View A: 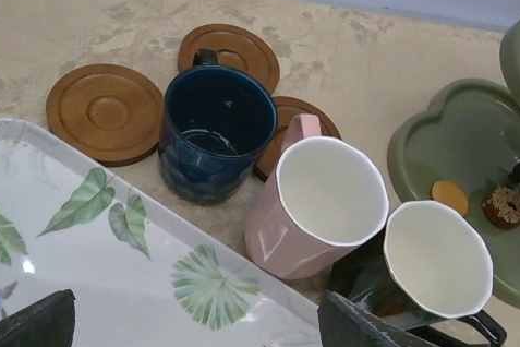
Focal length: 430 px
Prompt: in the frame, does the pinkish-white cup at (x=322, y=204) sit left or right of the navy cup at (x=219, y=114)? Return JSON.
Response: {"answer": "right"}

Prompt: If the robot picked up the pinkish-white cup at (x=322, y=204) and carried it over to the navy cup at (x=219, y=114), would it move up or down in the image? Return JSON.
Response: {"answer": "up"}

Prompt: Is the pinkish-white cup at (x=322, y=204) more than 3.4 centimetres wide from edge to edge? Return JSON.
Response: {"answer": true}

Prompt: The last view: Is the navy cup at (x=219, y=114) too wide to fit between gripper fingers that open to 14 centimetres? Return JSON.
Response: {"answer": false}

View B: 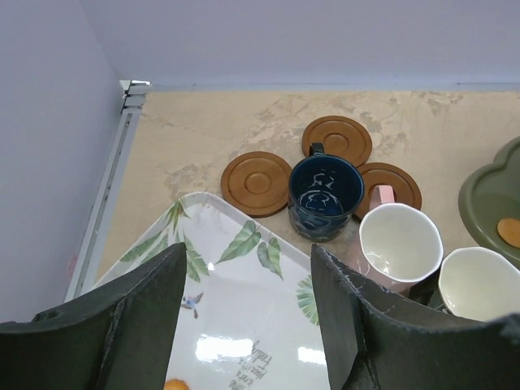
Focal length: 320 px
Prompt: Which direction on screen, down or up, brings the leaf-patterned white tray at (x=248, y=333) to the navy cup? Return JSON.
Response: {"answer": "up"}

